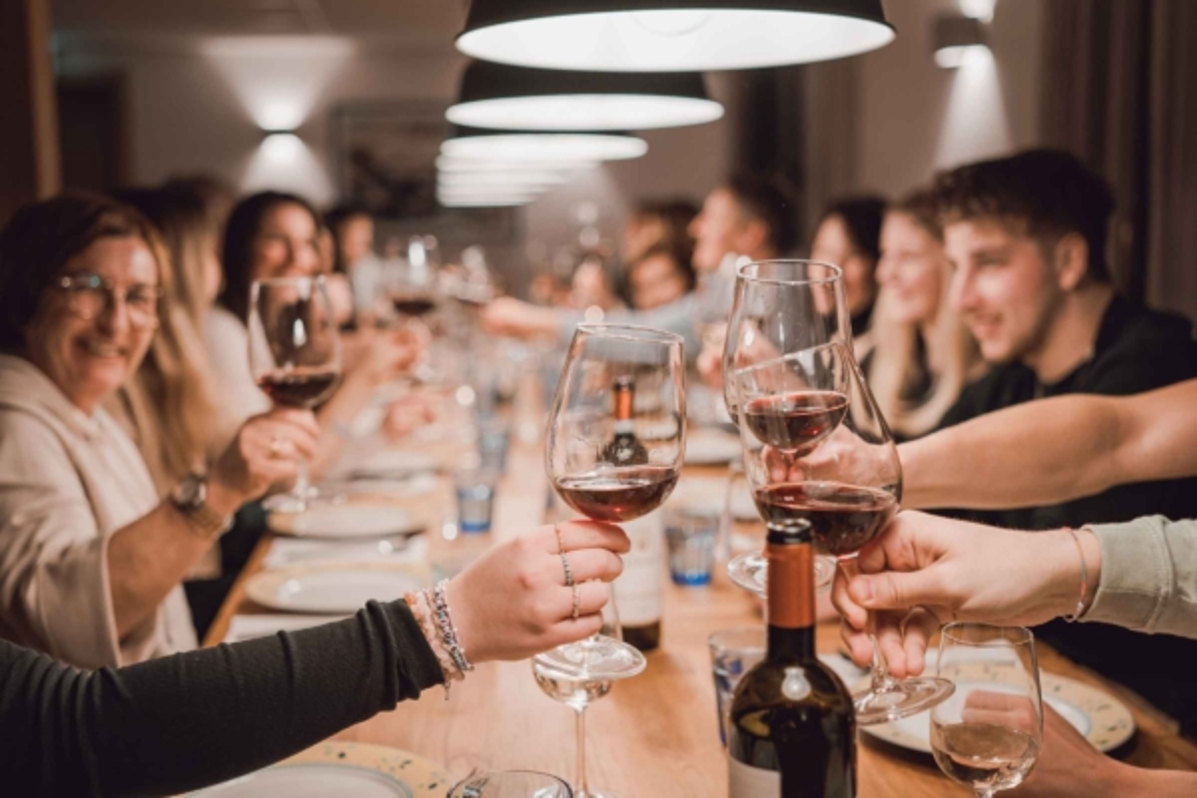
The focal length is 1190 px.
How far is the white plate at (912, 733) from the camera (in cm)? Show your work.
Edges: (862, 728), (1134, 723)
Physical size ~ 29.7 cm
Size in the image = sqrt((1134 - 862)**2 + (728 - 723)**2) = 272 px
Depth = focal length * physical size / size in the image = 1190 * 29.7 / 272 = 129.9 cm
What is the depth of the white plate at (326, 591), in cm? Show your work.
Edges: (246, 584), (429, 584)
Physical size ~ 27.9 cm
Size in the image = 429 - 246 = 183 px
Depth = focal length * physical size / size in the image = 1190 * 27.9 / 183 = 181.4 cm
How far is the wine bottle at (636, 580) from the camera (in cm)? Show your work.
Edges: (656, 510), (642, 650)
Physical size ~ 18.5 cm
Size in the image = sqrt((656 - 642)**2 + (650 - 510)**2) = 141 px
Depth = focal length * physical size / size in the image = 1190 * 18.5 / 141 = 156.1 cm
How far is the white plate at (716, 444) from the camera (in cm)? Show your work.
Edges: (685, 446), (740, 446)
Physical size ~ 14.0 cm
Size in the image = 740 - 685 = 55 px
Depth = focal length * physical size / size in the image = 1190 * 14.0 / 55 = 302.9 cm
